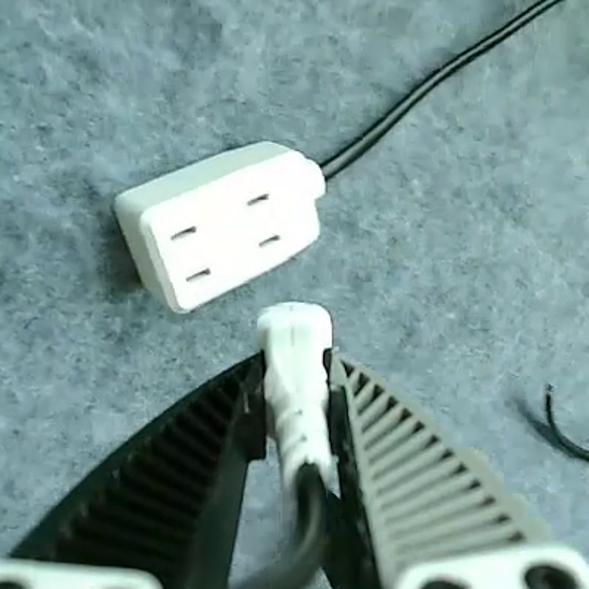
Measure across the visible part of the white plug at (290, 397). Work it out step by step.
Real size ≈ 1.2 cm
Endpoints: (267, 399), (328, 395)
Size in the image = √((328 - 267)² + (399 - 395)²) = 61 px
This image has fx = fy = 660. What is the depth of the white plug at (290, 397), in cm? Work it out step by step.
Distance from the camera = focal length × real size / size in the image = 660 × 1.2 / 61 = 13.0 cm
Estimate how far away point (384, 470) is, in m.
0.098
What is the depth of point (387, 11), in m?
0.222
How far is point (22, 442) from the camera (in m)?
0.190
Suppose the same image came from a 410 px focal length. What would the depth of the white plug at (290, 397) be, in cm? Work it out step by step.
Distance from the camera = focal length × real size / size in the image = 410 × 1.2 / 61 = 8.1 cm
